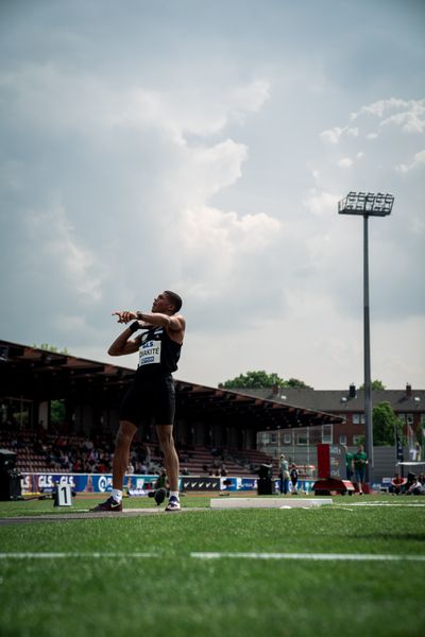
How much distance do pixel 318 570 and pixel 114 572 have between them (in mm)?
873

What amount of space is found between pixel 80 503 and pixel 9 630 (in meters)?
17.0

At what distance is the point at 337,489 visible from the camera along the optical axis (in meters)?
25.5

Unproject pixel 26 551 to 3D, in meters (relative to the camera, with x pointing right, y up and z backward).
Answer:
(-1.01, -1.26, -4.20)

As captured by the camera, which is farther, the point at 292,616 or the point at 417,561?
the point at 417,561

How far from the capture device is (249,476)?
5950 centimetres

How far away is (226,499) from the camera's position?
472 inches

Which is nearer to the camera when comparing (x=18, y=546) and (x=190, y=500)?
(x=18, y=546)

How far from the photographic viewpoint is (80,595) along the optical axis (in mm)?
2814

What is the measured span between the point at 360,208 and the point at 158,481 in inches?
1100

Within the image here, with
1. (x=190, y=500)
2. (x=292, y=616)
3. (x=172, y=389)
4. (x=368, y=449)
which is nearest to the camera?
(x=292, y=616)

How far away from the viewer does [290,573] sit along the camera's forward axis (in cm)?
319

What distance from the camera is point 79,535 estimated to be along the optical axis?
509 centimetres

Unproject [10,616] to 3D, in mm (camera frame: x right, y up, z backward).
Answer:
(-651, -959, -2494)

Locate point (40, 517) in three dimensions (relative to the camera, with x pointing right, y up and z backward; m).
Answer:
(-1.69, -1.96, -7.63)

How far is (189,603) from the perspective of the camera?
263cm

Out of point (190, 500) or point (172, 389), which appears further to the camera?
point (190, 500)

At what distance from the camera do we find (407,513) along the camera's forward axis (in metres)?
8.38

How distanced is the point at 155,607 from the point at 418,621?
0.84m

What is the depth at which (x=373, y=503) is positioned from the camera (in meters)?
13.2

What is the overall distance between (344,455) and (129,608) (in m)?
39.5

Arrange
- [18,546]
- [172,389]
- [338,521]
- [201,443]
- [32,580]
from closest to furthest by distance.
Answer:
[32,580], [18,546], [338,521], [172,389], [201,443]

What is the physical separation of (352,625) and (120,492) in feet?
20.9
